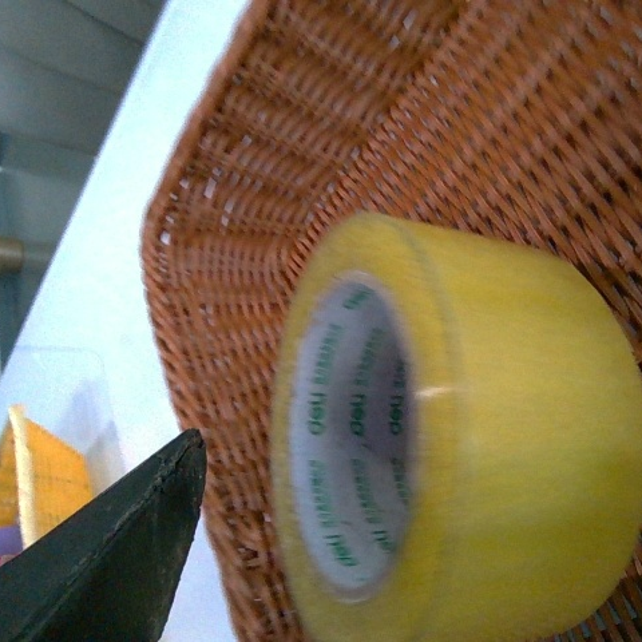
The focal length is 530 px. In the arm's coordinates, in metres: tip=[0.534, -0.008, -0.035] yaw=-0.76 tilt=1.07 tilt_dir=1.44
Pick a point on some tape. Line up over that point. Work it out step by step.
Tape: pixel (463, 430)
Going straight down, the gripper lands at: (424, 446)
Gap right in the picture ≈ 0.010 m
Gap up in the picture ≈ 0.003 m
Picture right, in the arm's axes = (cos(yaw), sin(yaw)) = (cos(-0.76), sin(-0.76)) = (0.725, -0.689)
Picture up, in the arm's axes = (-sin(yaw), cos(yaw)) = (0.689, 0.725)
Move = gap right * picture right + gap up * picture up = 0.010 * (0.725, -0.689) + 0.003 * (0.689, 0.725) = (0.009, -0.005) m
New position = tip + move = (0.534, -0.008) + (0.009, -0.005) = (0.543, -0.013) m
Distance to move = sqrt(0.009^2 + (-0.005)^2) = 0.010 m
Already lined up (within 0.02 m)? 0.010 < 0.02, so yes
